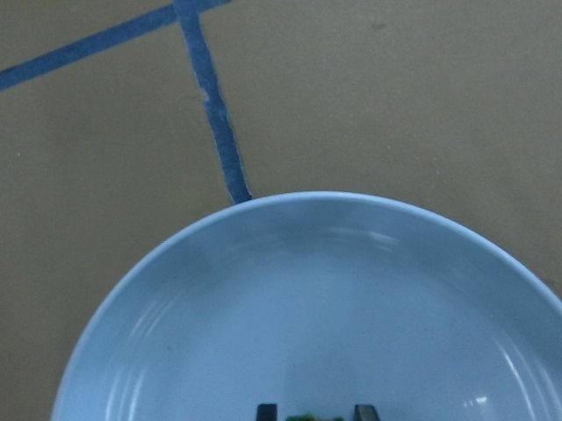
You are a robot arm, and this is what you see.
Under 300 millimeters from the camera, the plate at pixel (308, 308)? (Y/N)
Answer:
Y
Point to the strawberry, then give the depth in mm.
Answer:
I don't see the strawberry anywhere in the frame.
